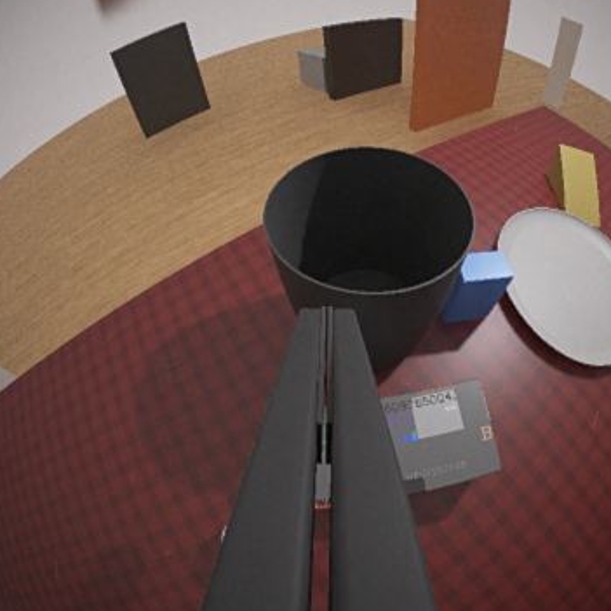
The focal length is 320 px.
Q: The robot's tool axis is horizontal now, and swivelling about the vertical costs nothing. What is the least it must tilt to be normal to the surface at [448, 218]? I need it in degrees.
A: ~1°
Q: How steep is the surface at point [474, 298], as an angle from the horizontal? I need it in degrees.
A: ~90°
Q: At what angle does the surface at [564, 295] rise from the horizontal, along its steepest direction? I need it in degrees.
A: ~0°
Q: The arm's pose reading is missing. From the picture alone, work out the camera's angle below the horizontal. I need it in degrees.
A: ~59°
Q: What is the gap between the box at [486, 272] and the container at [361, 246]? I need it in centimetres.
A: ~1.4 cm
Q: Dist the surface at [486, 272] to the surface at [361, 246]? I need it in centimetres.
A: ~10.9 cm
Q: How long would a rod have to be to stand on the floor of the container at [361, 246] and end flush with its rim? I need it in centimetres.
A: ~12.7 cm
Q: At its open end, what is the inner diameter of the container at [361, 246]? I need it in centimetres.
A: ~11.4 cm
